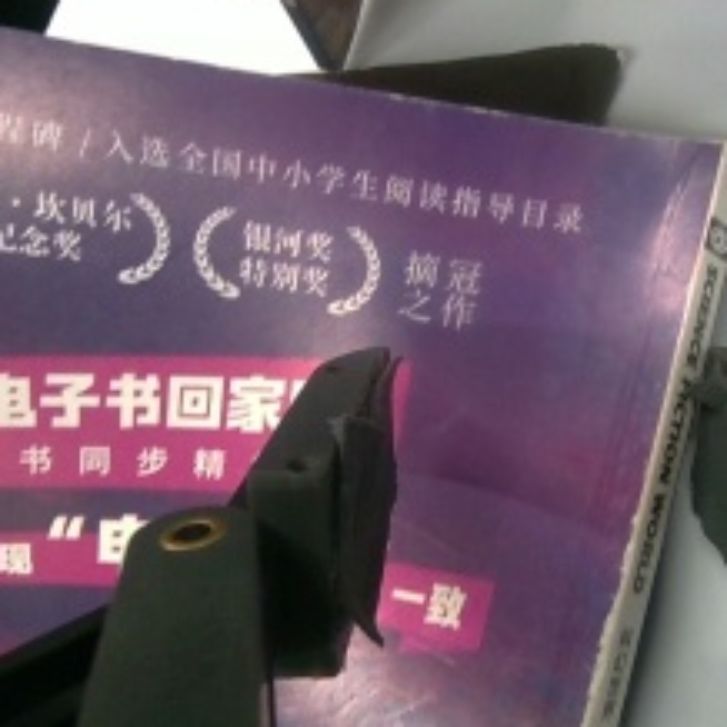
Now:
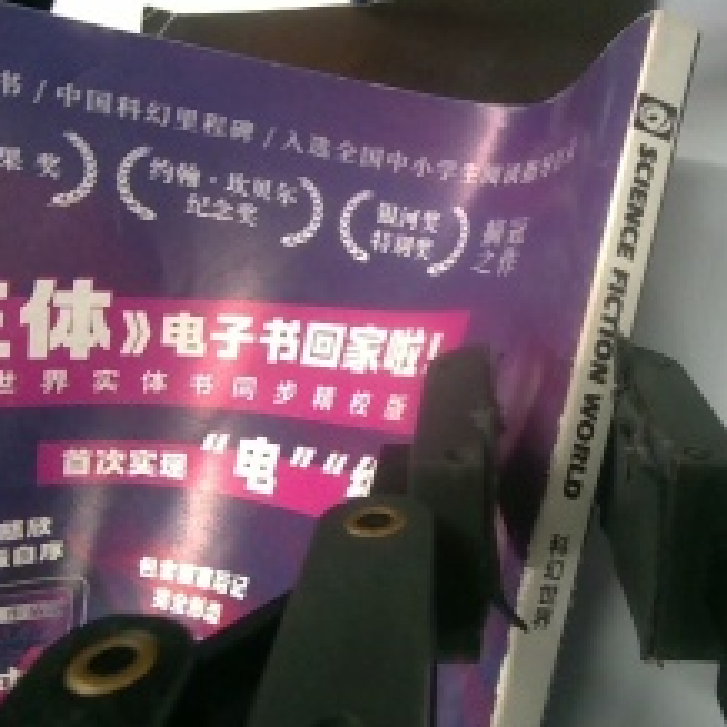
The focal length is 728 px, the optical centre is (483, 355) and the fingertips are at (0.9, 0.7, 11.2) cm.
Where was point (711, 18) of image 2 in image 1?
[674, 85]
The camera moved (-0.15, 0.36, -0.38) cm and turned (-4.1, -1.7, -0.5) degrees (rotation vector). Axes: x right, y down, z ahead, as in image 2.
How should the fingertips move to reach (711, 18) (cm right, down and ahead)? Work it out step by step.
In image 1: (674, 85)
Lens distortion: small
Without the rotation = (674, 85) rotated by (4.1, 1.7, 0.5) degrees = (706, 23)
Parallax in x = 706 - 711 = -5 px, too small to triangulate
Estimated depth ≈ 12.9 cm
Right of the camera = (x - centre x) · depth / focal length = (711 - 483) · 12.9 / 728 = 4.0 cm
Down from the camera = (y - centre y) · depth / focal length = (18 - 355) · 12.9 / 728 = -6.0 cm
Offset = (right, down, depth) - fingertips = (4.0, -6.0, 12.9) - (0.9, 0.7, 11.2) = (3.1, -6.7, 1.7) cm
Between the fingers? no
